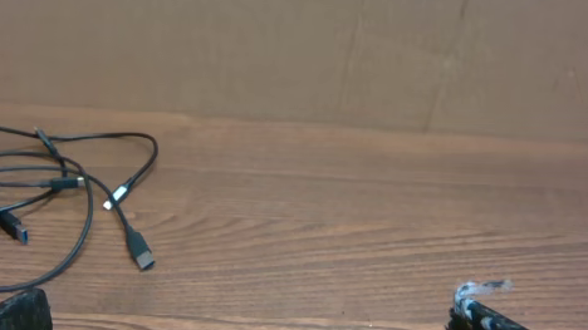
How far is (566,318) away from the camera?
0.348 m

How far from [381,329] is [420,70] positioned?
0.420 meters

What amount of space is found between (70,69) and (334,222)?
1.401 feet

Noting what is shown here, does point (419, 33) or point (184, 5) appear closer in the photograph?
point (184, 5)

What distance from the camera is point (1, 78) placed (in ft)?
1.785

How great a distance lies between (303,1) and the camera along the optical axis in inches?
21.57

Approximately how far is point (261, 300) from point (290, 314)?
0.025 m

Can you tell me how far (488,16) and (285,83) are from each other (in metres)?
0.292

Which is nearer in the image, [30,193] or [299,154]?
[30,193]

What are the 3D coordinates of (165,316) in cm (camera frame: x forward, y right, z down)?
(28.5, -9.3, 11.0)

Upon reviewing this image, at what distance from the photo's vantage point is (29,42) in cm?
52.6

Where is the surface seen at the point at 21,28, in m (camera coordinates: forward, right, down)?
(0.517, -0.367, -0.185)

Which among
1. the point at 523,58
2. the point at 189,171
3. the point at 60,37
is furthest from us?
the point at 523,58

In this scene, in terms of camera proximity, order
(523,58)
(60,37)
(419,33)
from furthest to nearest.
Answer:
(523,58) → (419,33) → (60,37)

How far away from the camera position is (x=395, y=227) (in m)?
0.423

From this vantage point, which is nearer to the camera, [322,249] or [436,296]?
[436,296]

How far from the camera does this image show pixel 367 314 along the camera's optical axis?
0.317 metres

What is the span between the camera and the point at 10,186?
385mm

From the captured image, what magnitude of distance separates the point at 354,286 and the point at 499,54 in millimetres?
453

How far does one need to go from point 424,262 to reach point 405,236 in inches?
1.45

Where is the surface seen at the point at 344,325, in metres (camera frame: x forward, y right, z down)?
(0.304, 0.037, 0.119)

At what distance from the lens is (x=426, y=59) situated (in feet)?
1.996

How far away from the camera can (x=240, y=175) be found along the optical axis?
1.540 ft
